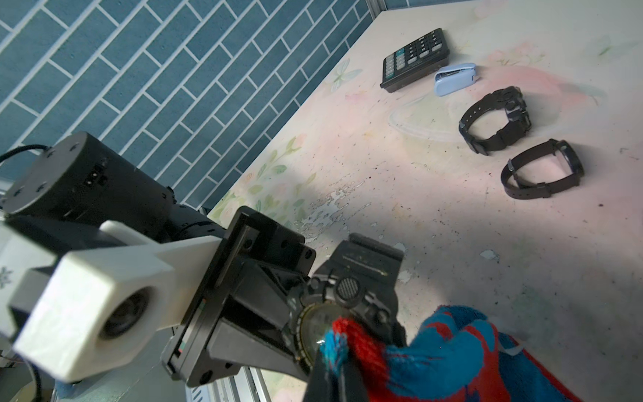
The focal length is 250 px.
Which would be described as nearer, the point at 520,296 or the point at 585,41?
the point at 520,296

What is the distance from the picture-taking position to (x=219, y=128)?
0.660m

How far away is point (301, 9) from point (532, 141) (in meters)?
0.605

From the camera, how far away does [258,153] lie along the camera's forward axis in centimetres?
74.1

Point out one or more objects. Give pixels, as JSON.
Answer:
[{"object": "red-blue cloth", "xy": [432, 358]}, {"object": "black watch", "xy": [355, 286]}]

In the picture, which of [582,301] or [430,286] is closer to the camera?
[582,301]

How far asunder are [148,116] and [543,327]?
74.3 centimetres

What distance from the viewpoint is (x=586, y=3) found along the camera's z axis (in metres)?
0.357

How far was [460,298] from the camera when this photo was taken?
255 mm

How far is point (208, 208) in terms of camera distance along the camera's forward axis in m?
0.724

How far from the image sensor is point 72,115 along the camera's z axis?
51.4 cm

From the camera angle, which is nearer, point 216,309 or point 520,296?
point 216,309

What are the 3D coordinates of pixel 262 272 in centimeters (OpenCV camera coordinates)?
(-3.3, 3.7, 13.8)

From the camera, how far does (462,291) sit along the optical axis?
258 millimetres

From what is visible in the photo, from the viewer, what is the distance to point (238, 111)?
668mm

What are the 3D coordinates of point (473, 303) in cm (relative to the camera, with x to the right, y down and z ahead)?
(15.7, 9.9, 24.7)

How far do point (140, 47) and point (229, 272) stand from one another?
1.960 feet

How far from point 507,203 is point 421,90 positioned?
0.846 feet
